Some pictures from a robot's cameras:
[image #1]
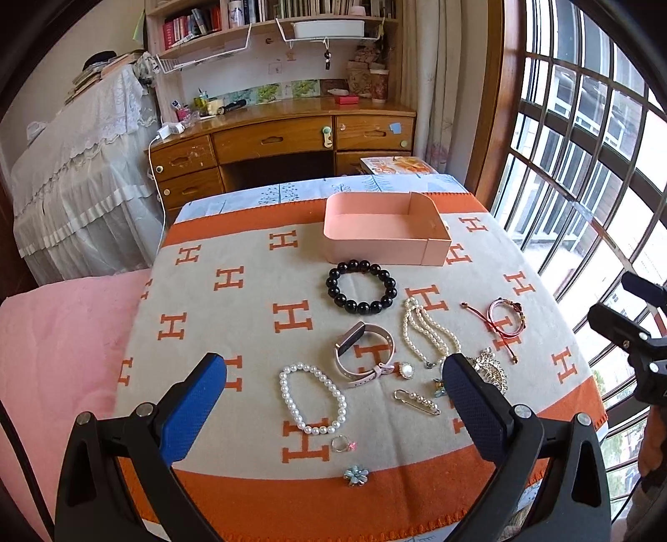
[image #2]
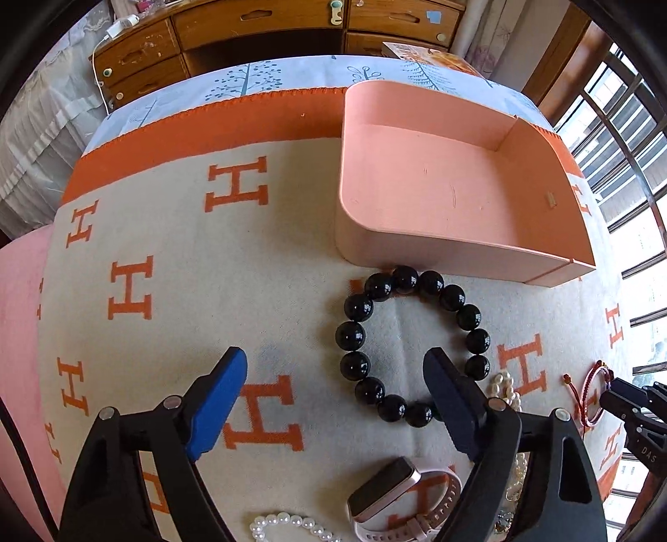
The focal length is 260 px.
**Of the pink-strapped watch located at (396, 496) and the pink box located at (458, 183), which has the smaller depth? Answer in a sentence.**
Of the pink-strapped watch located at (396, 496) and the pink box located at (458, 183), the one in front from the camera's view is the pink-strapped watch.

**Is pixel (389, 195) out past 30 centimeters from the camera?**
no

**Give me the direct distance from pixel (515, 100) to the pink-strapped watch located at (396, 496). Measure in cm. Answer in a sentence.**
Pixel (515, 100) and the pink-strapped watch located at (396, 496) are 46.4 centimeters apart.

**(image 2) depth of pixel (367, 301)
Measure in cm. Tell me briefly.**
From the lens, pixel (367, 301) is about 13.1 centimeters away.

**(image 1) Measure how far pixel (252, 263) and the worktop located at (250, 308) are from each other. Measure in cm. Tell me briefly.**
Straight-line distance, pixel (252, 263) to the worktop located at (250, 308): 8.5 centimeters.

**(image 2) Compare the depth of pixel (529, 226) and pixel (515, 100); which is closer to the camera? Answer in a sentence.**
Measured from the camera, the closer of pixel (529, 226) and pixel (515, 100) is pixel (529, 226).

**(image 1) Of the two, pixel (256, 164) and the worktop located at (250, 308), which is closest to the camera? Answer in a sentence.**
Pixel (256, 164) and the worktop located at (250, 308) differ in depth, and the closer of them is the worktop located at (250, 308).

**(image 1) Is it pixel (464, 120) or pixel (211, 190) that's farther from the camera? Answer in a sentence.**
Of pixel (464, 120) and pixel (211, 190), the one farther from the camera is pixel (211, 190).

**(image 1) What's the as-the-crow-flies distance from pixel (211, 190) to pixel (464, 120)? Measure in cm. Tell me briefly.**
Going straight from pixel (211, 190) to pixel (464, 120) covers 110.8 centimeters.

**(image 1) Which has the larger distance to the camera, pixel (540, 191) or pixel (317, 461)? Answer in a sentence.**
Of pixel (540, 191) and pixel (317, 461), the camera is farther from pixel (540, 191).

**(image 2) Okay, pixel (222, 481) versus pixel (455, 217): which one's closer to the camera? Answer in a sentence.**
Comparing pixel (222, 481) with pixel (455, 217), the nearer to the camera is pixel (222, 481).

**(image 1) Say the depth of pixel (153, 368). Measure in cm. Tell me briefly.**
Looking through the camera, pixel (153, 368) is about 26.1 centimeters away.

